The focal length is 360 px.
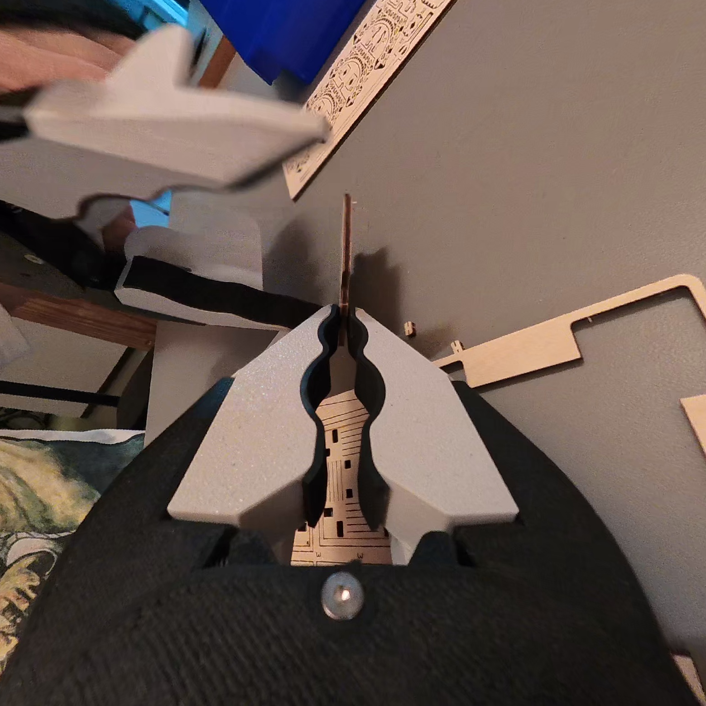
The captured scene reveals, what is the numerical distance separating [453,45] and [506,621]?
235 millimetres

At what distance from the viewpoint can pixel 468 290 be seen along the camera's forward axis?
0.451ft

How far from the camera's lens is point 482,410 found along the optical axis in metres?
0.087

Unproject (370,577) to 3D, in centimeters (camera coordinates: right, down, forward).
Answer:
(0.2, 3.2, 5.3)

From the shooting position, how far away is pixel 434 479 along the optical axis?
7.1cm

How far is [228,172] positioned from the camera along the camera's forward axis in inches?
3.31

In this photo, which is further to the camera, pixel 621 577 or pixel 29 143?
pixel 29 143

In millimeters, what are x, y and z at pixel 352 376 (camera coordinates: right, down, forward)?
(-1, 10, 168)

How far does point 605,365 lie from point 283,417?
0.086 meters

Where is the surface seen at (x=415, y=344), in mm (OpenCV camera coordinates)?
(25, -4, 148)

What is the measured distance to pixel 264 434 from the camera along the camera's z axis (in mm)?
79

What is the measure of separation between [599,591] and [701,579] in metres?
0.044

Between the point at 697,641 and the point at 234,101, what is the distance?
0.149 meters

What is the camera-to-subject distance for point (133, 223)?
17.7 cm

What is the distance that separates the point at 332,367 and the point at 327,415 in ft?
0.083

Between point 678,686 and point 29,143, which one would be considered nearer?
point 678,686

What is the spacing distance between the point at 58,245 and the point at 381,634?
0.162m

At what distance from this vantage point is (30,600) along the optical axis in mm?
266

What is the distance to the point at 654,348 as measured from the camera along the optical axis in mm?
94

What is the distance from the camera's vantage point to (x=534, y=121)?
13.7 centimetres

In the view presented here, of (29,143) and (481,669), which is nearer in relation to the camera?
(481,669)
